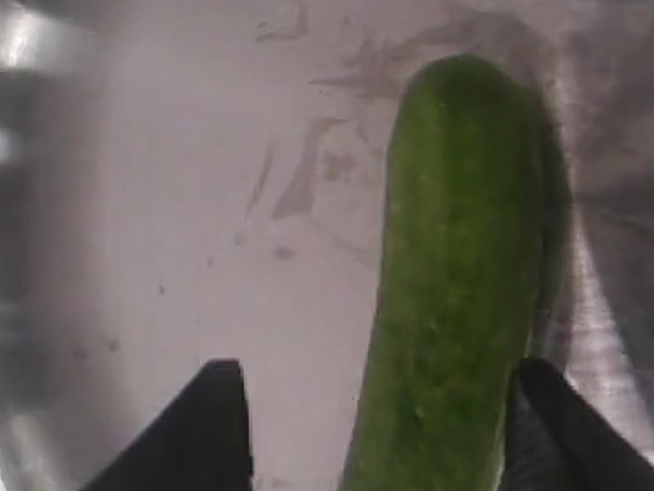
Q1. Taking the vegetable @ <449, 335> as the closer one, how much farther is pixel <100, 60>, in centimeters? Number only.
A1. 6

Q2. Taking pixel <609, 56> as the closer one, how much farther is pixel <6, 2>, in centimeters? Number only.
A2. 5

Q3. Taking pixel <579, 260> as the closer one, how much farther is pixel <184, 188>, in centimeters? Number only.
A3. 3

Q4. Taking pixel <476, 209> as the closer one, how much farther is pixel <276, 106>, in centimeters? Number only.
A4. 4

